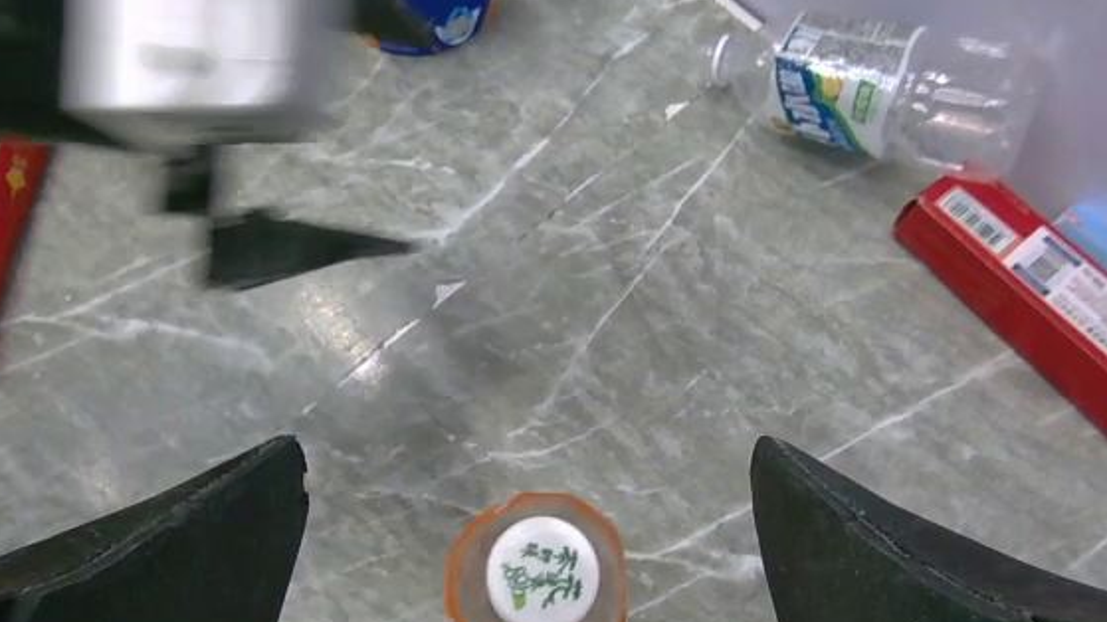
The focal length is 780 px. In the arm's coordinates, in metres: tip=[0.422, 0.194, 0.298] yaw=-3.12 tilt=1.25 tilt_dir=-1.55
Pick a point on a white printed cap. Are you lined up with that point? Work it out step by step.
White printed cap: pixel (541, 575)
Spot straight below the gripper: (533, 513)
Offset right in the image: about 0.003 m
Offset up in the image: about -0.016 m
Image right, in the arm's axes = (cos(yaw), sin(yaw)) = (cos(-3.12), sin(-3.12)) = (-1.000, -0.022)
Image up, in the arm's axes = (-sin(yaw), cos(yaw)) = (0.022, -1.000)
Move = offset right * image right + offset up * image up = 0.003 * (-1.000, -0.022) + (-0.016) * (0.022, -1.000) = (-0.003, 0.016) m
Target = tip + move = (0.422, 0.194) + (-0.003, 0.016) = (0.419, 0.210) m
Length of the move = sqrt((-0.003)^2 + 0.016^2) = 0.016 m
Lined up (within 0.02 m)? 0.016 < 0.02, so yes
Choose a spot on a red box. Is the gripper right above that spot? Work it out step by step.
Red box: pixel (1044, 306)
Spot straight below the gripper: (533, 513)
Offset right in the image: about 0.274 m
Offset up in the image: about 0.148 m
Image right, in the arm's axes = (cos(yaw), sin(yaw)) = (cos(-3.12), sin(-3.12)) = (-1.000, -0.022)
Image up, in the arm's axes = (-sin(yaw), cos(yaw)) = (0.022, -1.000)
Move = offset right * image right + offset up * image up = 0.274 * (-1.000, -0.022) + 0.148 * (0.022, -1.000) = (-0.271, -0.154) m
Target = tip + move = (0.422, 0.194) + (-0.271, -0.154) = (0.151, 0.040) m
Length of the move = sqrt((-0.271)^2 + (-0.154)^2) = 0.312 m
Lined up (within 0.02 m)? 0.312 >= 0.02, so no
